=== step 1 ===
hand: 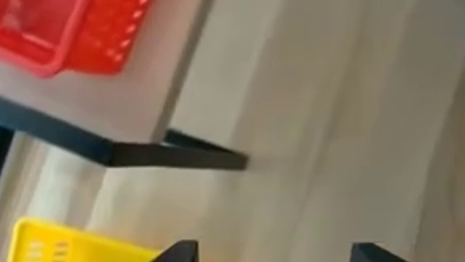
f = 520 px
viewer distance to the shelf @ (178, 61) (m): 0.241
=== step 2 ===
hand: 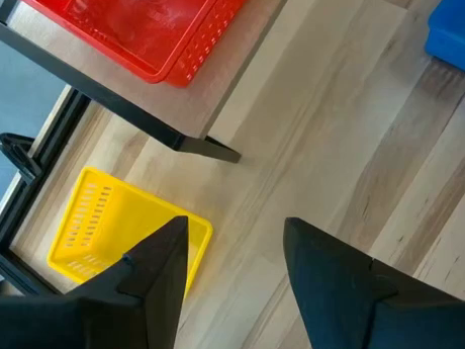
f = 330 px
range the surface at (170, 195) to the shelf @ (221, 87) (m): 0.187
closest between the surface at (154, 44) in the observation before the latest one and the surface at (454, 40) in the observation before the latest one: surface at (154, 44) in the observation before the latest one
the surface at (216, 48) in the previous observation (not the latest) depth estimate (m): 0.400
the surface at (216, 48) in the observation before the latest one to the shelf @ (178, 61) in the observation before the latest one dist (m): 0.163
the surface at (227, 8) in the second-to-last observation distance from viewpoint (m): 0.403
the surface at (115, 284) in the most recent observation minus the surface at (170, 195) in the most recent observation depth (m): -0.316
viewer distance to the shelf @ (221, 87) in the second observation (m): 0.222
